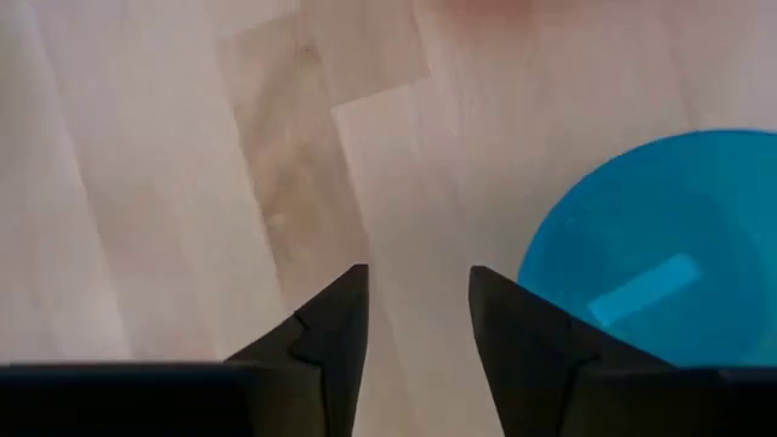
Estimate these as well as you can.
camera-to-teal bowl @ (656, 261) distance (cm): 14.3
the teal bowl @ (656, 261) lateral offset from the jaws (cm): 8.8 to the right
